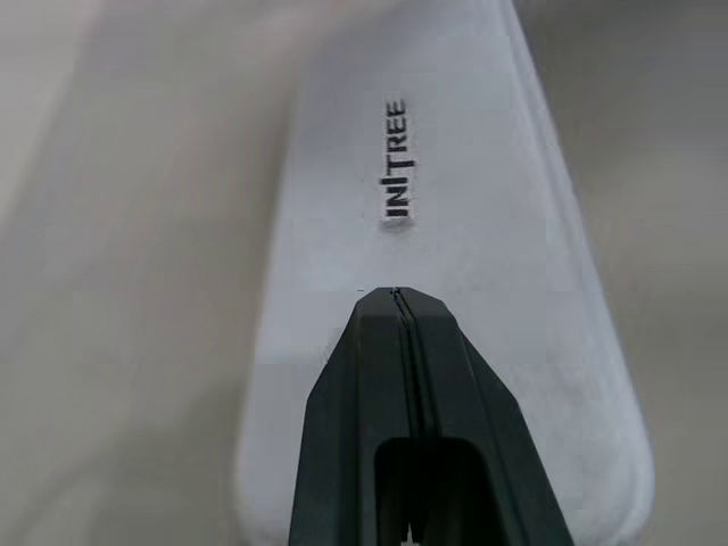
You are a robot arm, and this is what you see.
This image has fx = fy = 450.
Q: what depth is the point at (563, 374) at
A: 0.087 m.
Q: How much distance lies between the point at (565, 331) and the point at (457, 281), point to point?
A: 0.025 m.
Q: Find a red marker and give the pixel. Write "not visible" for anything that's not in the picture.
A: not visible
